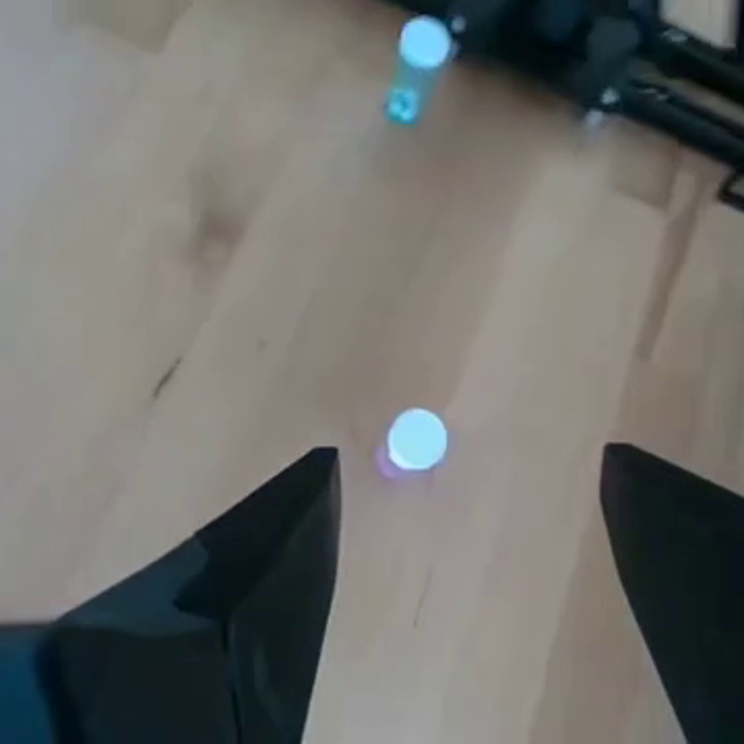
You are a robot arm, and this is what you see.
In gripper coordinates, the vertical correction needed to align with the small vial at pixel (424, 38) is 0.10m up.
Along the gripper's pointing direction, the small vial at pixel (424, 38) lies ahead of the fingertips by 0.31m.
